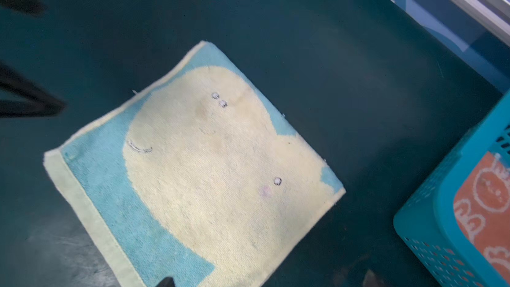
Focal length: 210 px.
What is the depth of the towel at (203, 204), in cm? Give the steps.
Real size ≈ 25.4 cm
Edge pixels: (117, 108), (268, 276)
Size in pixels = sqrt((268 - 117)^2 + (276 - 108)^2) = 226 px
Depth = focal length * real size / size in pixels = 210 * 25.4 / 226 = 23.6 cm
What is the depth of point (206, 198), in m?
0.233
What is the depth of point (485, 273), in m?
0.141
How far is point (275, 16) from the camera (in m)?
0.314
